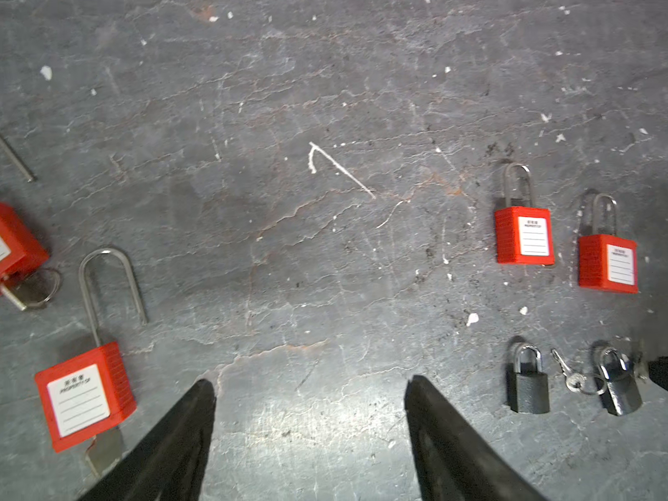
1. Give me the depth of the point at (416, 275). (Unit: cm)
24.5 centimeters.
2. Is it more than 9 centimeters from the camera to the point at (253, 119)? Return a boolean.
True
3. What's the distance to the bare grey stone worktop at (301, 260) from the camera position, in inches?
8.7 inches.
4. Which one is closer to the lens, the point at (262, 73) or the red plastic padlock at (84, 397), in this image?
The red plastic padlock at (84, 397).
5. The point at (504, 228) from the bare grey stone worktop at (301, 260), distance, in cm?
17.9 centimeters.
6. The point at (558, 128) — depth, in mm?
299 millimeters.
